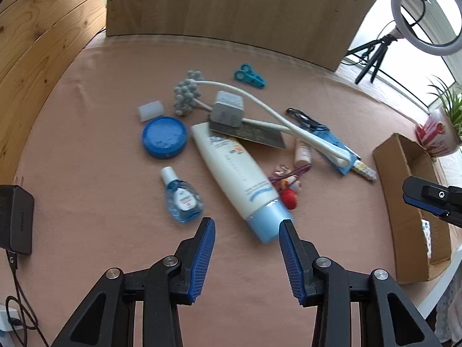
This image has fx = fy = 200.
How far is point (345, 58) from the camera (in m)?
0.52
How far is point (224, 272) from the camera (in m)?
0.17
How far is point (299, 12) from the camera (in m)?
0.31
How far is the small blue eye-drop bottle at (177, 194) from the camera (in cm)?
18.1
